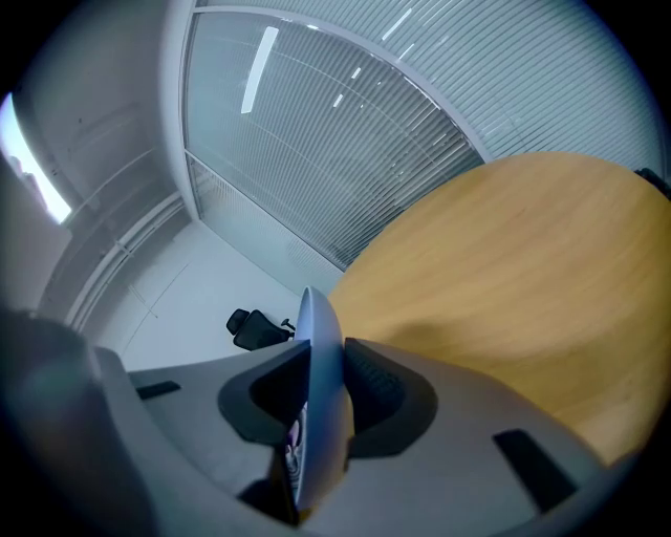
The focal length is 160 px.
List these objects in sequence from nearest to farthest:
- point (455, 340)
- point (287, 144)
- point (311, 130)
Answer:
point (455, 340), point (311, 130), point (287, 144)

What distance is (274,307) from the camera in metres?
2.008

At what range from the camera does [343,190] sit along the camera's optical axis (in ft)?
2.484

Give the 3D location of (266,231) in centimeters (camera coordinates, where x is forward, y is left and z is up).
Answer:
(129.5, 58.2, 27.9)

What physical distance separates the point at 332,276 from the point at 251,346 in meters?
1.440

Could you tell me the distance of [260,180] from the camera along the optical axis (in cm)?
90.7

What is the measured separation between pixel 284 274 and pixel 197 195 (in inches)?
53.26

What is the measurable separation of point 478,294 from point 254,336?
2194 millimetres

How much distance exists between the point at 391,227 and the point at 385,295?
399 mm

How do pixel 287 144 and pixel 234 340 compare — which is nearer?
pixel 287 144

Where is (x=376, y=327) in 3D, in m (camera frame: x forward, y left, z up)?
(0.324, -0.092, -0.139)

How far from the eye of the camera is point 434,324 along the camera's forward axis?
0.697ft

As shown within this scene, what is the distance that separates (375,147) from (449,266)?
1.821 feet

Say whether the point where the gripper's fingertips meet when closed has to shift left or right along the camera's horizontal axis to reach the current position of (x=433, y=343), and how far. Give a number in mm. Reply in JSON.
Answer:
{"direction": "right", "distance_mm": 149}

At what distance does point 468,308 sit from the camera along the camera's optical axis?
0.179 metres

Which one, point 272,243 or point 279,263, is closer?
point 272,243

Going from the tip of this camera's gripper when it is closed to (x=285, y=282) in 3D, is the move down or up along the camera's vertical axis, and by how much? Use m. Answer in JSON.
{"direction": "down", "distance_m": 0.190}

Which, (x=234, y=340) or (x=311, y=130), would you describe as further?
(x=234, y=340)

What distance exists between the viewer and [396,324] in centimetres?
28.1

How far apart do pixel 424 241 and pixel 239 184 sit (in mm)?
1227

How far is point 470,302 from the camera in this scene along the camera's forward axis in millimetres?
182

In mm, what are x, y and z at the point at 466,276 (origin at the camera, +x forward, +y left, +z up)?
(215, -213, -21)

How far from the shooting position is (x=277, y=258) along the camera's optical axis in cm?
158.8

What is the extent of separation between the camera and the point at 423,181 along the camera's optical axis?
56.9 cm

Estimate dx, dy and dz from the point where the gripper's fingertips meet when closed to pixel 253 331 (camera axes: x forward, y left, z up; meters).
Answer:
(1.685, 1.019, -0.810)

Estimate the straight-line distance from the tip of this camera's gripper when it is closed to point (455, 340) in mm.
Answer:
183

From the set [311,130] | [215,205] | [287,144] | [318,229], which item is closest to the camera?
[311,130]
